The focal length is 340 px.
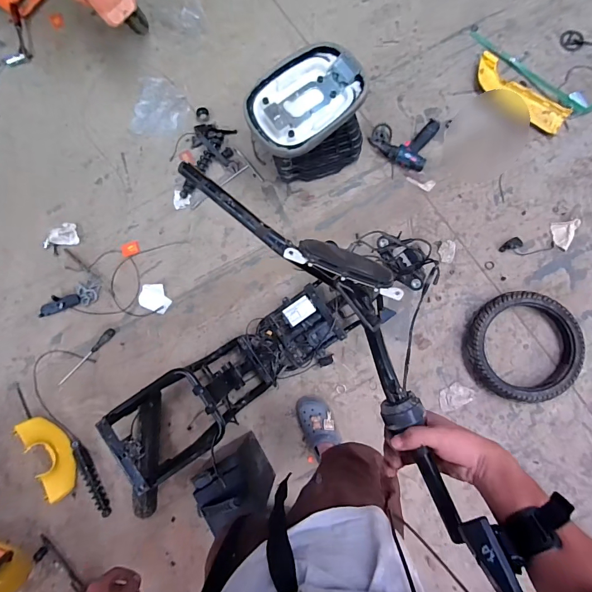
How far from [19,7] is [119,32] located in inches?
16.83

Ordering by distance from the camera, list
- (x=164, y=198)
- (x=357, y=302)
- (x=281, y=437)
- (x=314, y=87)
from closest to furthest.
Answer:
(x=357, y=302)
(x=314, y=87)
(x=281, y=437)
(x=164, y=198)

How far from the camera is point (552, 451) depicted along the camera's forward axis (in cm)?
118.7

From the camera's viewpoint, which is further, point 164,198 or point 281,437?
point 164,198

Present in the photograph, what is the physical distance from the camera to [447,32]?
1.34 metres

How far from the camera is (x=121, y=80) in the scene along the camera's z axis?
55.55 inches

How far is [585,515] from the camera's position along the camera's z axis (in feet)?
3.88

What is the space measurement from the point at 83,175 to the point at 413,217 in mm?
1318

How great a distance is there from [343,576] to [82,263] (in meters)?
1.37

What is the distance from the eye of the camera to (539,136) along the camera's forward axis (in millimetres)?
1283

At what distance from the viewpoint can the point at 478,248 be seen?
49.95 inches

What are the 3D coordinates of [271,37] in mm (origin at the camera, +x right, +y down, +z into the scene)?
(-101, -1059, 1408)

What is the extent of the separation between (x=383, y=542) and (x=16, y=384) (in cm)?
146.5

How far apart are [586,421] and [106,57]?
7.554ft

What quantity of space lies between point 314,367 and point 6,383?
46.25 inches

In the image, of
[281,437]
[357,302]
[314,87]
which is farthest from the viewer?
[281,437]

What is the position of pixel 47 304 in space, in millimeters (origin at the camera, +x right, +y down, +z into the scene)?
(-943, 33, 1307)

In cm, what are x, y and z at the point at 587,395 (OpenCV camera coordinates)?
(101.9, 34.7, 120.2)

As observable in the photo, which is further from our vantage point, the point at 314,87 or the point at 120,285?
the point at 120,285

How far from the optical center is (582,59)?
131.3 centimetres

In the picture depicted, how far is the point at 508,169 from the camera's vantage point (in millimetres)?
1282

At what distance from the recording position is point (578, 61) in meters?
1.31

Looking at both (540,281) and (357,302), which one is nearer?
(357,302)
